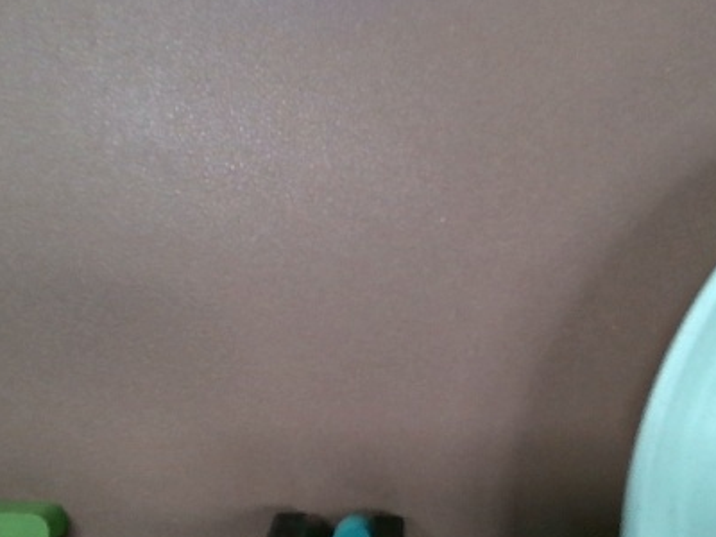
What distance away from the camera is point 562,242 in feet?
0.510

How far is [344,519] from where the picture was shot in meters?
0.154

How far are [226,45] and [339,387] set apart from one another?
0.084 meters

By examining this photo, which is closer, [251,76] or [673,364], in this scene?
[673,364]

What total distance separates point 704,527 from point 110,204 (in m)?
0.151

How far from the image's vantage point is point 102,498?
162mm

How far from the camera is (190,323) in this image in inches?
6.40

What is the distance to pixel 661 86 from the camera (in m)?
0.156

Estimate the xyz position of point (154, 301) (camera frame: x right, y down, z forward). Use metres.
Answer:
(-0.047, 0.008, 0.164)

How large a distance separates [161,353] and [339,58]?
8.0cm

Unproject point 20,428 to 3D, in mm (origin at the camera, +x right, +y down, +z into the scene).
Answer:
(-80, 38, 165)

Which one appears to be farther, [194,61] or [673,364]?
[194,61]

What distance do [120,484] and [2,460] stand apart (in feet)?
0.096

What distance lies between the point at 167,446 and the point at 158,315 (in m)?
0.031

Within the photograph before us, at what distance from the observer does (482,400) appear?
6.10 inches

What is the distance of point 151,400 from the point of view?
0.162 metres

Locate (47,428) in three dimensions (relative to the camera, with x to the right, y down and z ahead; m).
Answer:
(-0.073, 0.038, 0.164)

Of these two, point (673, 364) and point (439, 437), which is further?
point (439, 437)

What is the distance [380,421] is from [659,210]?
7.9 cm

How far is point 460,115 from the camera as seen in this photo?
16.0 cm

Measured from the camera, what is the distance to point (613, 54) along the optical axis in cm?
15.8
